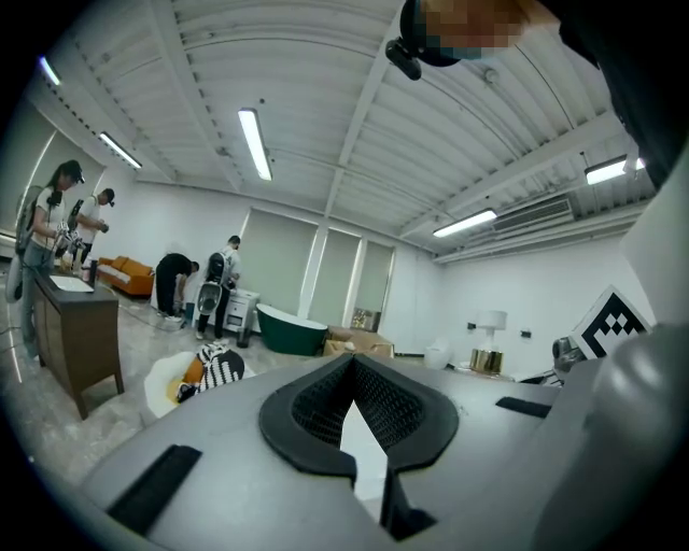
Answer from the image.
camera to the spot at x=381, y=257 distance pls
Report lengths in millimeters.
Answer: I'd estimate 3619 millimeters.
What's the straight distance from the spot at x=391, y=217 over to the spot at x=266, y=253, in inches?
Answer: Best guess: 101.2 inches.
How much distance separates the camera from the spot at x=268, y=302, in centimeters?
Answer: Roughly 295.2 centimeters from the viewpoint.
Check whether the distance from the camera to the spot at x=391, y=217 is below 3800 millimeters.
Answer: Yes
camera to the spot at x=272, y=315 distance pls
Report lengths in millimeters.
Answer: I'd say 2458 millimeters.
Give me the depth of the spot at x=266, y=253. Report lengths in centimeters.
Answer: 302.8 centimeters or so.
